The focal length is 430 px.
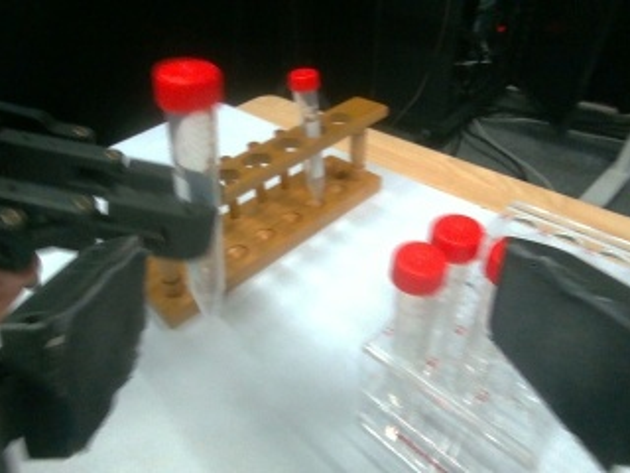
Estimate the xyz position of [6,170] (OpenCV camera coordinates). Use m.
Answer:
(-0.124, -0.027, 0.160)

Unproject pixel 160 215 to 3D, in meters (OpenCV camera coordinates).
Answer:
(-0.056, -0.007, 0.150)

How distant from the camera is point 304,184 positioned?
41.2 cm

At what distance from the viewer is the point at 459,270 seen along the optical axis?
18.7cm

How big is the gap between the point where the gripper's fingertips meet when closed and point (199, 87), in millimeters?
69

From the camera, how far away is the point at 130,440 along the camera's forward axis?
0.239m

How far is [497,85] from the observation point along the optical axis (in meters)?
1.922

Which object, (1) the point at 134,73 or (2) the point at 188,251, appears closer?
(2) the point at 188,251

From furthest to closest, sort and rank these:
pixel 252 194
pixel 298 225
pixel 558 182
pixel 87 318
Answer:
1. pixel 558 182
2. pixel 252 194
3. pixel 298 225
4. pixel 87 318

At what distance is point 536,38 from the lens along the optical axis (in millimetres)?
1751

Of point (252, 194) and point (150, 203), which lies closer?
point (150, 203)

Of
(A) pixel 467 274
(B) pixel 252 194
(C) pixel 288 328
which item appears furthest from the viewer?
(B) pixel 252 194

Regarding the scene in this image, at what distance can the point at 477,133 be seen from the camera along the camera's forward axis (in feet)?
5.950

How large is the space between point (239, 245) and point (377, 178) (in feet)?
0.507

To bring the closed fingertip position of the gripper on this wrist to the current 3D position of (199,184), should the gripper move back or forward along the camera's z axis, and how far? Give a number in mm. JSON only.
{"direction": "forward", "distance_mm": 42}

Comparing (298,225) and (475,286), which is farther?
(298,225)

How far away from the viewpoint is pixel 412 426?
0.698 feet

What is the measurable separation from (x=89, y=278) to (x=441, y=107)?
163.4cm

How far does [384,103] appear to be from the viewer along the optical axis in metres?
1.604

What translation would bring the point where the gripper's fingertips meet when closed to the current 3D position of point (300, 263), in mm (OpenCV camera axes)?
(-11, 15, 238)

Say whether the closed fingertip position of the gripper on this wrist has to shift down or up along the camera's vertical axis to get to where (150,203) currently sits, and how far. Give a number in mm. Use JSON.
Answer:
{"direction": "up", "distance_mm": 18}

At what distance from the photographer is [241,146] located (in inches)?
19.87

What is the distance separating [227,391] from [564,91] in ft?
5.374

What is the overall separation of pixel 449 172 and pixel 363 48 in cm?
119.1

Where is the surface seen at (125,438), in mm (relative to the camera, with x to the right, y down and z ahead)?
(-111, 118, 240)

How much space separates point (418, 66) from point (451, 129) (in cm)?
34.2

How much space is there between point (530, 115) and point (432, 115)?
1.942ft
